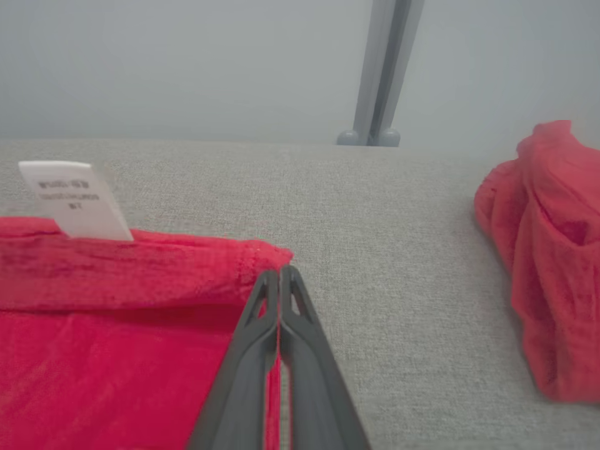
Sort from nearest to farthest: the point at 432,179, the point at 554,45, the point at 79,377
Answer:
1. the point at 79,377
2. the point at 432,179
3. the point at 554,45

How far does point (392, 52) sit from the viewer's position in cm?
51.2

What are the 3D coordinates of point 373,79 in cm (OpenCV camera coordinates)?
(11.8, -23.9, 53.8)

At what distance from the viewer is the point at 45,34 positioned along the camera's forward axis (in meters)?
0.487

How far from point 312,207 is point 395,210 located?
0.061 meters

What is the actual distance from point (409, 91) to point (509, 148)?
0.229 m

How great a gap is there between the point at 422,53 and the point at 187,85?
38.6 cm

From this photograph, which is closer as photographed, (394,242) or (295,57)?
(394,242)

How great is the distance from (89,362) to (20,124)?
2.355 ft

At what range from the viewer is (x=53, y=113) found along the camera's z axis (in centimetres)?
57.9

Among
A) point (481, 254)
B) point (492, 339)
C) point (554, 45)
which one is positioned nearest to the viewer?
point (492, 339)

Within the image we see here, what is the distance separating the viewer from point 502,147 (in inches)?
24.19

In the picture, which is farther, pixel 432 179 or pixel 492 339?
pixel 432 179

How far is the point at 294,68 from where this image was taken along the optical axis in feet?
1.720

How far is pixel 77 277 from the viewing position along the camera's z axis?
0.128m

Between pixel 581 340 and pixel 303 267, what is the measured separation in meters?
0.130

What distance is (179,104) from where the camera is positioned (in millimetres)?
564

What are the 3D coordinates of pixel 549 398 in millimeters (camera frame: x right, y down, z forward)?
(115, 80, 142)

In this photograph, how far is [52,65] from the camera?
52.1cm

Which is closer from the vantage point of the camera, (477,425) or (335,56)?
(477,425)

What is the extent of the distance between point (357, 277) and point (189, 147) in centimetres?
21.8

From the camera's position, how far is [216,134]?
60.2 cm

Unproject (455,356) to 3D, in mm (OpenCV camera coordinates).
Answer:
(76, 65, 154)
